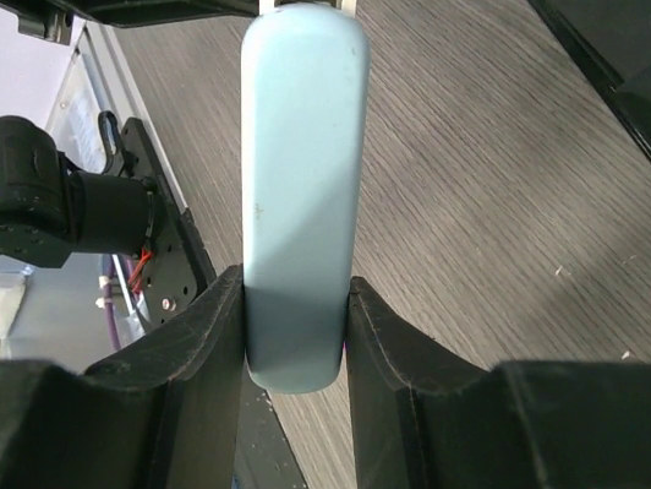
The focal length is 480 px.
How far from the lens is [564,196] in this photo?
18.1cm

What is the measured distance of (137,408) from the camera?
5.1 cm

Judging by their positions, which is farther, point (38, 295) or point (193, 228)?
point (38, 295)

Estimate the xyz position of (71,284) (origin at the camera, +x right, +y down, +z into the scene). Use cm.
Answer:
(-28.2, 4.5, 51.9)

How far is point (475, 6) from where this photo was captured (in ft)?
0.684

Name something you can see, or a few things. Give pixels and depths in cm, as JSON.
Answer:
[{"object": "pale blue stapler", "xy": [301, 177], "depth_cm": 10.9}]

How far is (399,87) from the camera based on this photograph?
9.22 inches

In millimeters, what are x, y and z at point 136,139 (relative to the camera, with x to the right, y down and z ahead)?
(-167, -93, 413)

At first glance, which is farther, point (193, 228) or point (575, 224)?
point (193, 228)

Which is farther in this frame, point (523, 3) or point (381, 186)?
point (381, 186)

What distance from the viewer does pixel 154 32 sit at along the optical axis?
1.377ft

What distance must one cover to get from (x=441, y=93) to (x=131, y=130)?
0.306m

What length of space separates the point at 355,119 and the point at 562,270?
117 millimetres

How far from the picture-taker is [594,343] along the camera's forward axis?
17.3 cm

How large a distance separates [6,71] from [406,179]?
21.71 inches

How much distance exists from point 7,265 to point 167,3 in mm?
573

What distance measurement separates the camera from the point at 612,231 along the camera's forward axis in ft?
0.557

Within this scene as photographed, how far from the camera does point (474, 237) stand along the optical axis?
205mm
